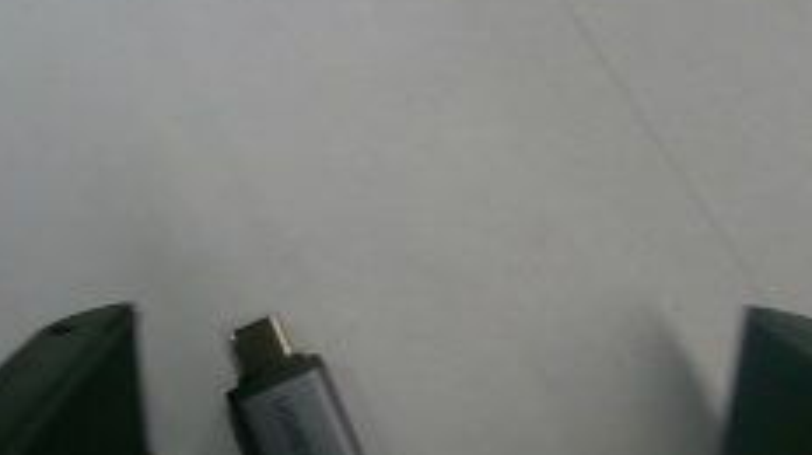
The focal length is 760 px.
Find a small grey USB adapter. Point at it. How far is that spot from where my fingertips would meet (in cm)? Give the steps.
Where the fingertips would meet: at (422, 354), depth ≈ 11.2 cm
Small grey USB adapter: at (299, 428), depth ≈ 10.3 cm
Forward = object depth - fingertip depth = 10.3 - 11.2 = -0.9 cm
Right of the fingertips ≈ -1.7 cm
Down from the fingertips ≈ 1.0 cm
Distance = √(forward² + right² + down²) = √((-0.9)² + (-1.7)² + 1.0²) = 2.2 cm
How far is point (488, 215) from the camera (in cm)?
11.8
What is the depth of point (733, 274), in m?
0.113
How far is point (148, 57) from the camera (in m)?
0.128
